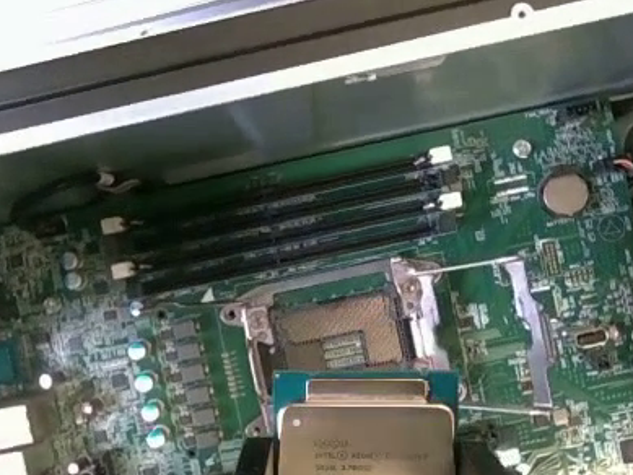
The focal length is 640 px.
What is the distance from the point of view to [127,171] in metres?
0.27

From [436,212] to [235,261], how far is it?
3.71 inches

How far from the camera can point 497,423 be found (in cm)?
28.8

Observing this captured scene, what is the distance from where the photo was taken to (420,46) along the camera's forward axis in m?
0.15

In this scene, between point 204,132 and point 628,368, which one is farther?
point 628,368

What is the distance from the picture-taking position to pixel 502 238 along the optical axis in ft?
0.96

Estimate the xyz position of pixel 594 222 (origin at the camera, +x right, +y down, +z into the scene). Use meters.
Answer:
(0.127, -0.007, 0.293)

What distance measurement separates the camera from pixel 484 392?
11.42 inches

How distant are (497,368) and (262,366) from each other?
0.11 m

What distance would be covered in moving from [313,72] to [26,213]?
0.657 ft

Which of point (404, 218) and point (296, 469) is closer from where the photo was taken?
point (296, 469)

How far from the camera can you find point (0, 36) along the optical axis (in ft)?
1.09

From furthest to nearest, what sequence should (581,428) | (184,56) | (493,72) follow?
(581,428) > (493,72) > (184,56)

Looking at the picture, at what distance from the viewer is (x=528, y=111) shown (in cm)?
29.7

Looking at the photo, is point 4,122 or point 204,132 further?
point 204,132

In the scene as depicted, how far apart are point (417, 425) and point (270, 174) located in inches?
7.03

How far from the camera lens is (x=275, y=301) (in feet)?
0.96

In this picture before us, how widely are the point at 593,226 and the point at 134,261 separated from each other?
20.8 centimetres

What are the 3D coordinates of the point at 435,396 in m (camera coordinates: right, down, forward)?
(0.027, 0.036, 0.145)

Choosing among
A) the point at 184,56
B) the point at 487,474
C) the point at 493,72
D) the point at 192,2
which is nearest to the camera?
the point at 487,474

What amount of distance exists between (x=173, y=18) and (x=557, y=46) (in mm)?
196

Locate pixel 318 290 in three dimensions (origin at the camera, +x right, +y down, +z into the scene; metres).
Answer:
(0.001, 0.024, 0.291)

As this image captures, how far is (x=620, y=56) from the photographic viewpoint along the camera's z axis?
237 millimetres
